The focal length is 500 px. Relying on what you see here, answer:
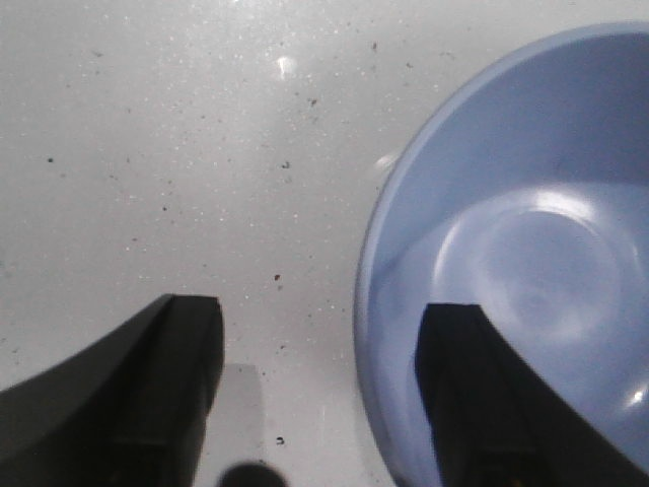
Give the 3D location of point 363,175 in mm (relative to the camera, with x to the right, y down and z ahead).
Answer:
(13, -16, 170)

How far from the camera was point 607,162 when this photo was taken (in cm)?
15.7

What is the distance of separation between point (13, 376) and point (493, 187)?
0.167 meters

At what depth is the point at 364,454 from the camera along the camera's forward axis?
165 millimetres

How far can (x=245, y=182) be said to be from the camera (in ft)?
0.549

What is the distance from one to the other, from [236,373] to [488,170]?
10.4 cm

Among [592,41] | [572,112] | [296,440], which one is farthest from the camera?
[296,440]

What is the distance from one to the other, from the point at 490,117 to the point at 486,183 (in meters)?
0.032

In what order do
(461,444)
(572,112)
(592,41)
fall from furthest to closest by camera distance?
(572,112) > (592,41) > (461,444)

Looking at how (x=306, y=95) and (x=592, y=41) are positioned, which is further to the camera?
(x=306, y=95)

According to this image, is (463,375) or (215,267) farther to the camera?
(215,267)

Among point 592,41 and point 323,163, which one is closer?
point 592,41

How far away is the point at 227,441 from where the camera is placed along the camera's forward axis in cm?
16.3

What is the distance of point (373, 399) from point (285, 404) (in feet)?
0.203

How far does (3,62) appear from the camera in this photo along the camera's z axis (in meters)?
0.165

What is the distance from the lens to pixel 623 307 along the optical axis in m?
0.171

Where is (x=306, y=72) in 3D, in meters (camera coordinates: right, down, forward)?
(-0.006, -0.051, 0.171)

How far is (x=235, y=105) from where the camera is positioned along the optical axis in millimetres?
169

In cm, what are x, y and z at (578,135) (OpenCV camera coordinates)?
(7.6, -2.6, 15.1)

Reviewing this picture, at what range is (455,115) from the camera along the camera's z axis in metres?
0.121

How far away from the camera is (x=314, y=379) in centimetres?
16.6

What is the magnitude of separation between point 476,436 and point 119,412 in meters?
0.055

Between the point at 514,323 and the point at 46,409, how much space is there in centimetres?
14.3
